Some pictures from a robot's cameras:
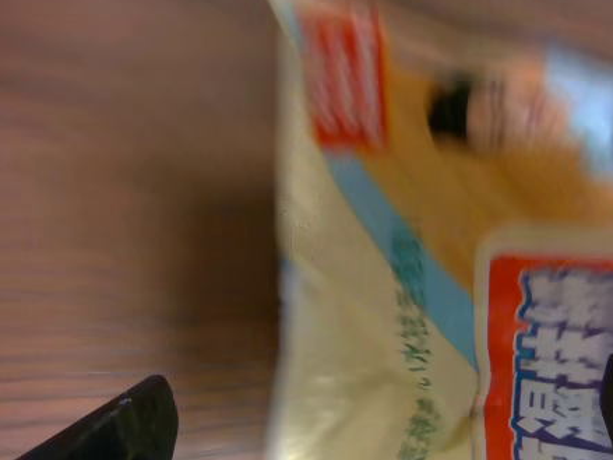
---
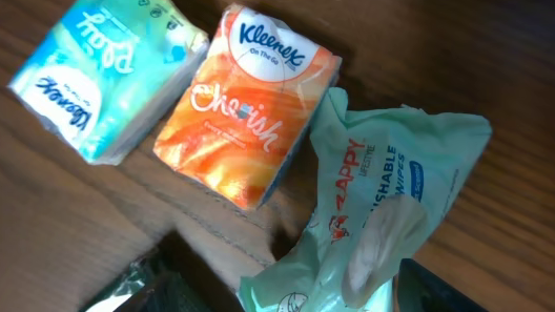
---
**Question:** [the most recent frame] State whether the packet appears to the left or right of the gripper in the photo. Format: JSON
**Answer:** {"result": "left"}

